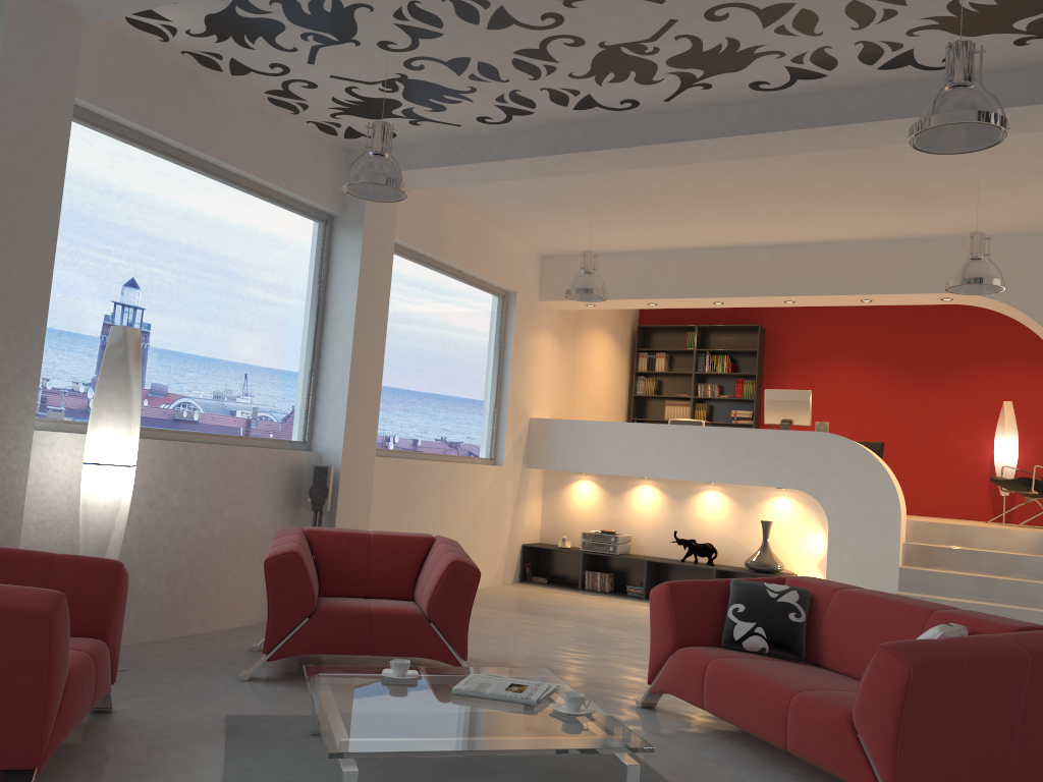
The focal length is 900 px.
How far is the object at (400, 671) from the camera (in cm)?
376.9
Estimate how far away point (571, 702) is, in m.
3.401
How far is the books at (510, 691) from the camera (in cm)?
365.2
